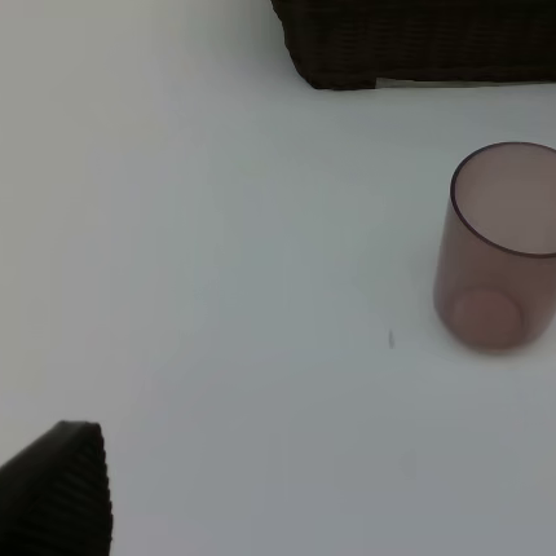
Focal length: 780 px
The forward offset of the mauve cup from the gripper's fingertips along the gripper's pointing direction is 26.3 cm.
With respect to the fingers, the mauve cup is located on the right.
